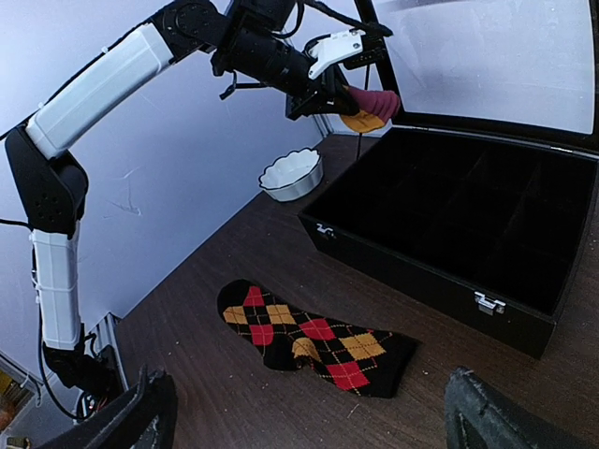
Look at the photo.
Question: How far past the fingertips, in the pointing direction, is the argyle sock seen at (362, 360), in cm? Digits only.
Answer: 17.0

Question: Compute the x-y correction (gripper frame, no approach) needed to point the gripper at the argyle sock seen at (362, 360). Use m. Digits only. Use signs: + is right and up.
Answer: 0.061, -0.178

